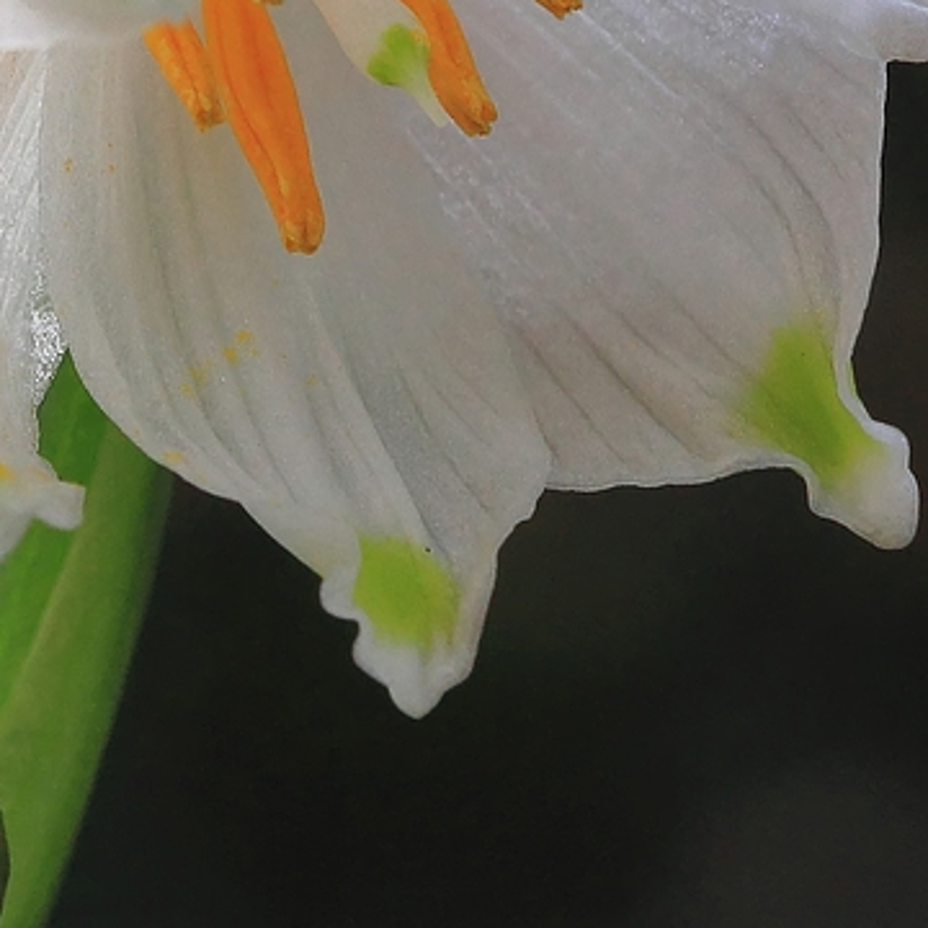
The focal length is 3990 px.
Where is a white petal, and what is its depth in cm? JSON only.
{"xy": [295, 344], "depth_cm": 9.9}
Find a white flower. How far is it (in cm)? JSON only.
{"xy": [418, 94], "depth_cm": 10.0}
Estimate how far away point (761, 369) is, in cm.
9.9
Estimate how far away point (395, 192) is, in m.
0.101
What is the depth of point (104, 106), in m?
0.097
